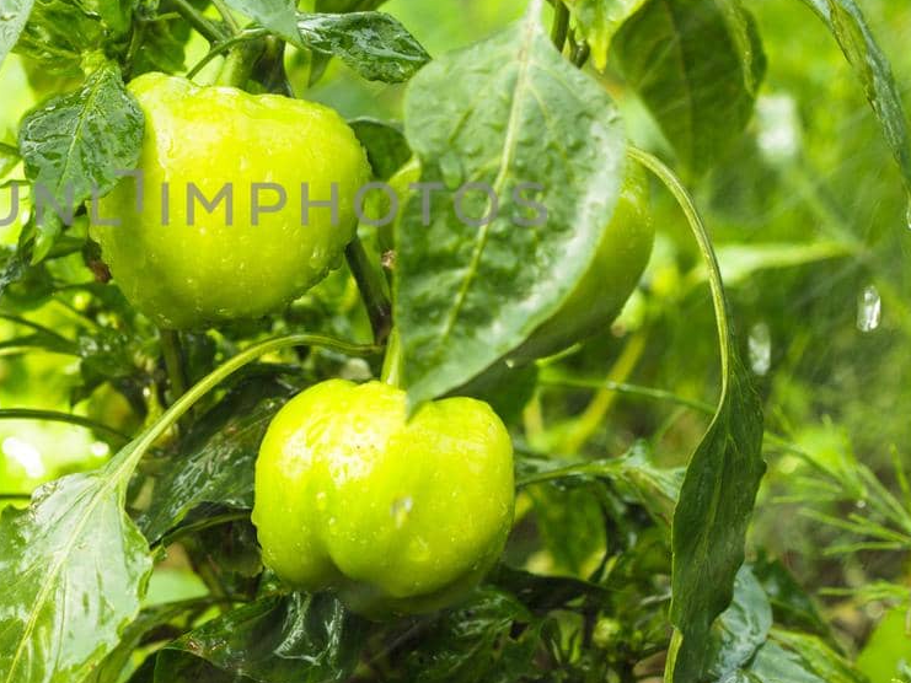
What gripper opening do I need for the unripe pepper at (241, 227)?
About 0.075 metres across.
